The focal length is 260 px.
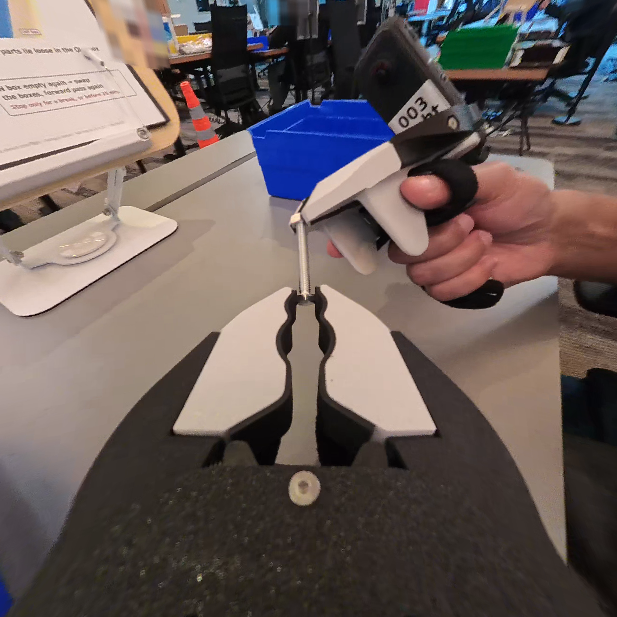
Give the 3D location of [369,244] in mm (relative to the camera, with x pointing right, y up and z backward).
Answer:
(42, 45, -179)

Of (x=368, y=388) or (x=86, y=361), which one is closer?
(x=368, y=388)

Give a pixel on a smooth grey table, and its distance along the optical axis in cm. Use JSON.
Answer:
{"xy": [100, 334], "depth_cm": 27.2}

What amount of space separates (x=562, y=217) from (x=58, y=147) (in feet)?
1.471

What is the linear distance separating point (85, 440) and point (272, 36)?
12.762 ft

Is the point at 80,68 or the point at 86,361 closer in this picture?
the point at 86,361

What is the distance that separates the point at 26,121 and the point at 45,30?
10.1 centimetres

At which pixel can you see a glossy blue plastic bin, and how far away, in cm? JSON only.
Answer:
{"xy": [310, 150], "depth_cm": 36.5}

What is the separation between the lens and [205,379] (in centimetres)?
7.6

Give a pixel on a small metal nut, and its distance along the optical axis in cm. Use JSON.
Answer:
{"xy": [305, 301], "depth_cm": 12.5}

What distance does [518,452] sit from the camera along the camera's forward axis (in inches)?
6.94

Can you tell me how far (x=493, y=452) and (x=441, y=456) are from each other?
0.48 inches

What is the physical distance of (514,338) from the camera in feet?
0.776

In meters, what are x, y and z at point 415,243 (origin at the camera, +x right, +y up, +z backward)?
(0.059, 0.036, -0.142)

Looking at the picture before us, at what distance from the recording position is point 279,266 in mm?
330

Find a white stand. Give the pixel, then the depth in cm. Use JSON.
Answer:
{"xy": [83, 250], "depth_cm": 36.2}

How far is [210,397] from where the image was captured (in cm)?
7.1

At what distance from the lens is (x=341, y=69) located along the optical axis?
1713mm

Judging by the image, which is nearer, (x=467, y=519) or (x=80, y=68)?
(x=467, y=519)

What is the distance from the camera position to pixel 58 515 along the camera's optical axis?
0.170 metres

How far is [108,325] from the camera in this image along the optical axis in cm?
28.0
